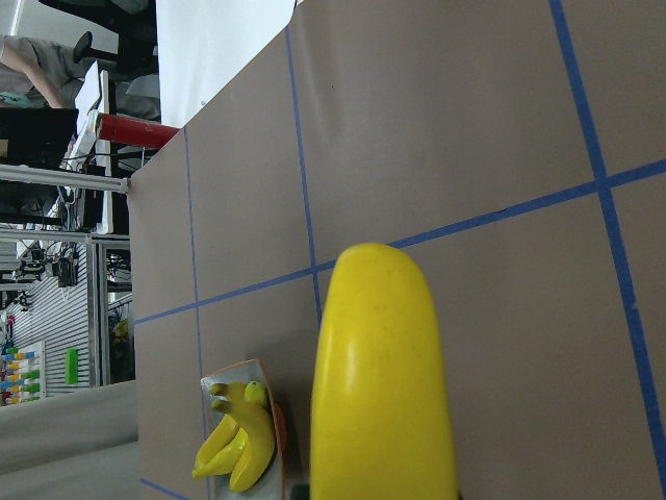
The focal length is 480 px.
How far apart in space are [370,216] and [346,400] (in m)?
0.496

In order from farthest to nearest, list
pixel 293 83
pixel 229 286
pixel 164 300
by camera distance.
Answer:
1. pixel 164 300
2. pixel 229 286
3. pixel 293 83

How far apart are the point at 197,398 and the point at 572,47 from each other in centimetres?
89.8

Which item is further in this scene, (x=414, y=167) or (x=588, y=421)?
(x=414, y=167)

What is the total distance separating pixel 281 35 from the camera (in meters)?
0.784

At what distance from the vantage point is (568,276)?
0.425 metres

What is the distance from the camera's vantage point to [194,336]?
1.009 meters

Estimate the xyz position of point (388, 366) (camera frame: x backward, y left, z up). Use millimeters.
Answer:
(-132, -15, -32)

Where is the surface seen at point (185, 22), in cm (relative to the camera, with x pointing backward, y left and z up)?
(-135.8, 41.8, 64.0)

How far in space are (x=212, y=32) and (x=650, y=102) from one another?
1.107m

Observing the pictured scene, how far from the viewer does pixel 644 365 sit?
378 mm

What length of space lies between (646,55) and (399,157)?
26.7 cm

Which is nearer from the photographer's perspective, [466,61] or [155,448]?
[466,61]

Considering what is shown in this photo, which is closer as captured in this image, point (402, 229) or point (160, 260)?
point (402, 229)

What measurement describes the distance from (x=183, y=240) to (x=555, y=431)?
844 millimetres

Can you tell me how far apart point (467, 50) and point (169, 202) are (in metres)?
0.821

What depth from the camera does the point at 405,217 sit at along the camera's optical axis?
22.52 inches

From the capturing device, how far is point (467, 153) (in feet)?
1.667

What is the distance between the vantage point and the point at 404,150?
576mm

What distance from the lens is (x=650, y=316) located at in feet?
1.231

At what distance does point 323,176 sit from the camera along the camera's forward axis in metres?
0.693

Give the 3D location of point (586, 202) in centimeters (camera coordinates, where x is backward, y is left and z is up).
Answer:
(-41.5, -21.9, 4.0)

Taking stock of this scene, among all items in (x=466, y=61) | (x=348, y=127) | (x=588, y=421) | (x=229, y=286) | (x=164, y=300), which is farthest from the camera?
(x=164, y=300)
